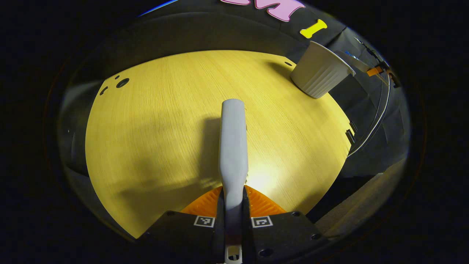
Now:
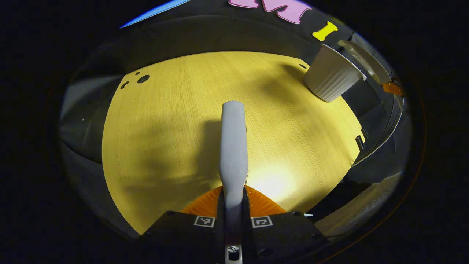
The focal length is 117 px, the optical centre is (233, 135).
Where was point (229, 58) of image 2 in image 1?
[214, 56]
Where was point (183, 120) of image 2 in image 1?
[167, 125]
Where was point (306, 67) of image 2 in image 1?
[292, 65]
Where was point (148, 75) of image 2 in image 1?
[127, 79]
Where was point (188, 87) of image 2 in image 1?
[171, 88]
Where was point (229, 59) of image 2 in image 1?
[214, 58]
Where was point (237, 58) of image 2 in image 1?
[222, 57]
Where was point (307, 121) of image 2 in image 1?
[298, 119]
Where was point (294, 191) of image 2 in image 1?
[294, 192]
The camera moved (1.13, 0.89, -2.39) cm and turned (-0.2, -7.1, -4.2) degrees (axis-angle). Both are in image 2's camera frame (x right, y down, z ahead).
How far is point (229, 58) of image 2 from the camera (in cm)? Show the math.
Match in image 1: (214, 56)
Lens distortion: too large to triangulate
Estimated depth ≈ 40.9 cm
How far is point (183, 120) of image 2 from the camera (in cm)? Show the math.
Match in image 1: (167, 125)
Lens distortion: too large to triangulate
Estimated depth ≈ 26.1 cm
